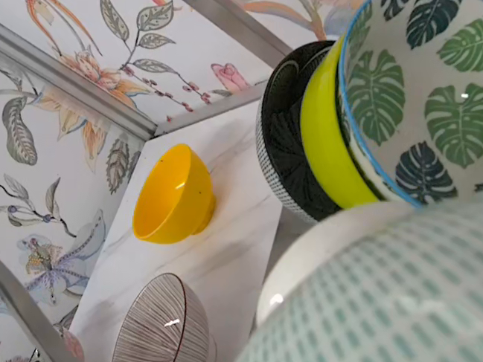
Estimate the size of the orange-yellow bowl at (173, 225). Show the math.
Actual size: about 9.6 cm
Edges: (158, 243), (197, 156)
Size in pixels = sqrt((197 - 158)^2 + (243 - 156)^2) = 95 px
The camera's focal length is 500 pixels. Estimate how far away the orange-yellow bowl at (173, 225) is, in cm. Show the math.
Distance from the camera = focal length * actual size / size in pixels = 500 * 9.6 / 95 = 50.5 cm
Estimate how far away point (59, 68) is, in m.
0.830
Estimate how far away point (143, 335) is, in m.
0.482
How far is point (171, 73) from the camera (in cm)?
72.8
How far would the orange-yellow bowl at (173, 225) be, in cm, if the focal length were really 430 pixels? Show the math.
Distance from the camera = focal length * actual size / size in pixels = 430 * 9.6 / 95 = 43.5 cm
